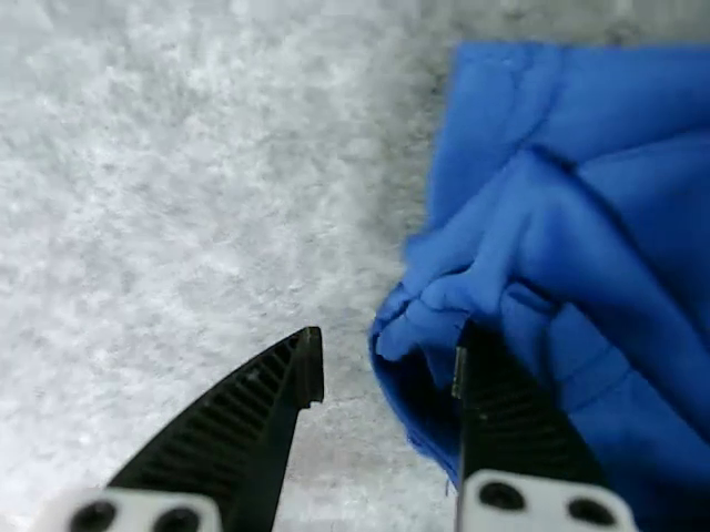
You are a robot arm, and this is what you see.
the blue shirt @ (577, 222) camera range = 4.0 in
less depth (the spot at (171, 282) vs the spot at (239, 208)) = The spot at (239, 208)
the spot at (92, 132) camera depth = 4.9 in
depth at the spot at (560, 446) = 3.4 in
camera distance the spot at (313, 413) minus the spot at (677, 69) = 4.2 in
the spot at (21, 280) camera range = 6.5 in
